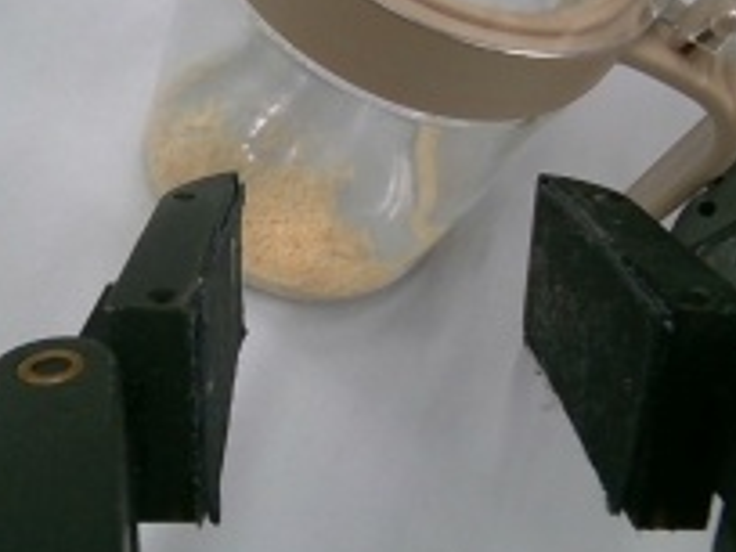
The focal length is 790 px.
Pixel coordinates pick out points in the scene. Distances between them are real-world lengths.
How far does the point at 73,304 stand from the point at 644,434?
5.01 inches

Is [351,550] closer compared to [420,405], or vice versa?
[351,550]

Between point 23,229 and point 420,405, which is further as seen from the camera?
point 420,405

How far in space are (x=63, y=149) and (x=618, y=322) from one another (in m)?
0.143

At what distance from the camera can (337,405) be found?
182 millimetres

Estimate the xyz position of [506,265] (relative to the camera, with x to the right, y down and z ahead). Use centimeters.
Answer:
(3.7, -0.3, 21.7)

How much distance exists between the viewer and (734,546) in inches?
3.03

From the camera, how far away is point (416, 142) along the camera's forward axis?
0.445ft

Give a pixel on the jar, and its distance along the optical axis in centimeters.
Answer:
(413,27), 11.1 centimeters

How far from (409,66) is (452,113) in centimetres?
1.3

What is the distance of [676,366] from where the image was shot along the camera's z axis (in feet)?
0.250

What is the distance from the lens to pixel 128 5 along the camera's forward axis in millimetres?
204

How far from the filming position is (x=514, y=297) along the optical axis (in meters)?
0.214

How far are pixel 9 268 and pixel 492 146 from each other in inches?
4.15

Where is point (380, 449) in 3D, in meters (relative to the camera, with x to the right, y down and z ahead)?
(0.002, 0.039, 0.182)

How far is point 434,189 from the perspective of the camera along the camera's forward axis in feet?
0.502

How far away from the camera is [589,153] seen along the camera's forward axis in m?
0.247

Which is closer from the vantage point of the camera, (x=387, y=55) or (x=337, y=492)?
(x=387, y=55)
